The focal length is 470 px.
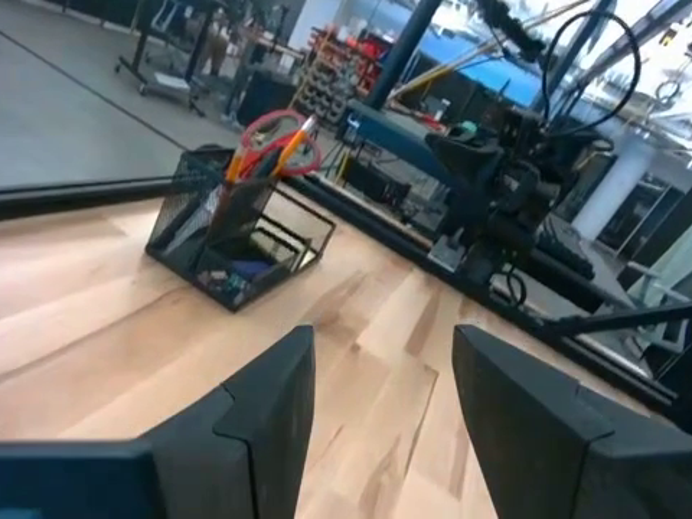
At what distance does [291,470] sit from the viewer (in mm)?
79

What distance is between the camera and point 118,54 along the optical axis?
3372 mm

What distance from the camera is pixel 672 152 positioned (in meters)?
3.54

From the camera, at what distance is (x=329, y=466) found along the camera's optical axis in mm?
285

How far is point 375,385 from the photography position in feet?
1.20

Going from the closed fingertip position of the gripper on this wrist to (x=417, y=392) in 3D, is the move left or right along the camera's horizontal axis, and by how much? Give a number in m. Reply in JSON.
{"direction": "right", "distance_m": 0.049}

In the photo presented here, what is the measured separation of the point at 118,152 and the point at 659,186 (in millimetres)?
3801

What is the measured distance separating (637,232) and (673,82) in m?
1.13

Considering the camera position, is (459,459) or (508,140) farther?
(508,140)

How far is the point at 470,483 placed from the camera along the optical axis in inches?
12.84

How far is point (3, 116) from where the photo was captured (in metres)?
2.02

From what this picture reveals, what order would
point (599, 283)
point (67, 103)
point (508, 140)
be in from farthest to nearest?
point (67, 103) → point (599, 283) → point (508, 140)

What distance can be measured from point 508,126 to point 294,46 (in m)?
3.16

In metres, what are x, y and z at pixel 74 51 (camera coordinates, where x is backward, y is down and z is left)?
(-2.999, -1.349, 1.762)

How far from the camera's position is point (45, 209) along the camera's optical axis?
1.169 ft

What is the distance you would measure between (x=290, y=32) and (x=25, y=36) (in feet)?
5.48

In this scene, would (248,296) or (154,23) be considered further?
(154,23)

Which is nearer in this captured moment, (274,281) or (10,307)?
(10,307)

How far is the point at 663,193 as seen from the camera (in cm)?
362.5

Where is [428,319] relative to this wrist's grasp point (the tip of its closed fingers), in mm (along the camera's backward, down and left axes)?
(-395, 45, -80)

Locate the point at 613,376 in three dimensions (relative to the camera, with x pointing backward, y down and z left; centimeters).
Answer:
(-66.4, 16.9, -38.3)

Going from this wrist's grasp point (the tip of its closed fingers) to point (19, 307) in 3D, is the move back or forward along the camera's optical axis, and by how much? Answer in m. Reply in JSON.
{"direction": "forward", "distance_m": 0.159}

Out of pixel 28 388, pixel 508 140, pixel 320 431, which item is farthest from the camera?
pixel 508 140

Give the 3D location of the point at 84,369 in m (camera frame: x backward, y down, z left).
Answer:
(-0.253, 0.061, 0.144)

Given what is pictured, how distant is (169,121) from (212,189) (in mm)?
2690

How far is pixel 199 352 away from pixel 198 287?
0.288ft

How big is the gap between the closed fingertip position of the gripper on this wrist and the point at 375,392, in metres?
0.26
